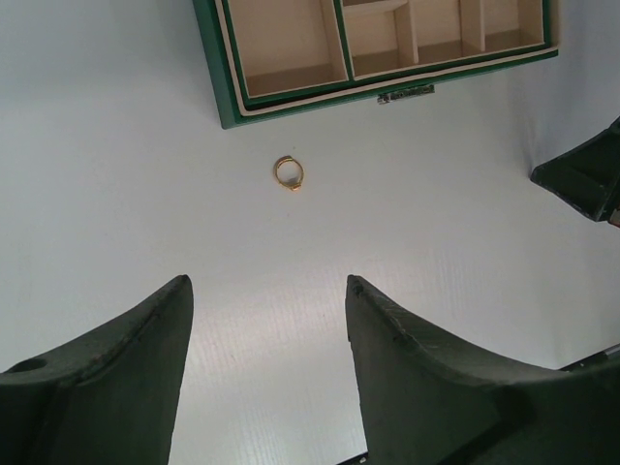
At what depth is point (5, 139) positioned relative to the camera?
0.798 ft

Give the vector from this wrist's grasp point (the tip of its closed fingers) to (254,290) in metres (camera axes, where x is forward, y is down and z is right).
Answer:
(0.168, 0.026, -0.028)

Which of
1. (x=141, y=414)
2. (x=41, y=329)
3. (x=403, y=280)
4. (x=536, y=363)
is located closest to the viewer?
(x=141, y=414)

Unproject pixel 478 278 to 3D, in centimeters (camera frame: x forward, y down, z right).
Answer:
(38.4, 4.1, 14.8)

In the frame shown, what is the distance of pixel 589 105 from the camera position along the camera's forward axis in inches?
15.34

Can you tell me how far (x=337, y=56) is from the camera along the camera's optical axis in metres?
0.257

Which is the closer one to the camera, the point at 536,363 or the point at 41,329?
the point at 41,329

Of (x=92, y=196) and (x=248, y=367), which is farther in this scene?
(x=248, y=367)

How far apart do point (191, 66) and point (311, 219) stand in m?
0.138

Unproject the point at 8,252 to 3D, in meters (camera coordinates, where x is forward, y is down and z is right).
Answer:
(0.255, 0.013, -0.198)

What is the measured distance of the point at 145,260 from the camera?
11.23 inches

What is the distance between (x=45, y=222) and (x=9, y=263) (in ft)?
0.119

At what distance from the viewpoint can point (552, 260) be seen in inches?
16.12

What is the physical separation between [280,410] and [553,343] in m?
0.281

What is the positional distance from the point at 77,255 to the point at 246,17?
0.197 metres

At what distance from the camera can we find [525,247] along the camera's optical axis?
39.6 centimetres

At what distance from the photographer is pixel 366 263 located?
0.344m

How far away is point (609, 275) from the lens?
1.437 ft

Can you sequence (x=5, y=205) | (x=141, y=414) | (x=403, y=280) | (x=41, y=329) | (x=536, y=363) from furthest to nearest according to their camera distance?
(x=536, y=363), (x=403, y=280), (x=41, y=329), (x=5, y=205), (x=141, y=414)

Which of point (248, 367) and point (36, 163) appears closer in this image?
point (36, 163)

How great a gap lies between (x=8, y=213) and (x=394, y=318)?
263 mm

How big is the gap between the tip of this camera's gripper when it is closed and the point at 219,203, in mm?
160

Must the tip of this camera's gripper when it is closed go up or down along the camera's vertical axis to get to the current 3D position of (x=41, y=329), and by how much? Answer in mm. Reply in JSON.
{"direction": "down", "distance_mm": 49}

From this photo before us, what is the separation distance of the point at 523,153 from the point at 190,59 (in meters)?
0.287

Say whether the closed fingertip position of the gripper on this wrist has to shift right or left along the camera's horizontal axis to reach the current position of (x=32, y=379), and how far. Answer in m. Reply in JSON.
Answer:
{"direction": "left", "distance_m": 0.025}

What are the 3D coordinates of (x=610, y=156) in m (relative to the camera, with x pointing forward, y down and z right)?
(0.309, -0.053, 0.209)

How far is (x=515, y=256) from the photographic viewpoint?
0.394 meters
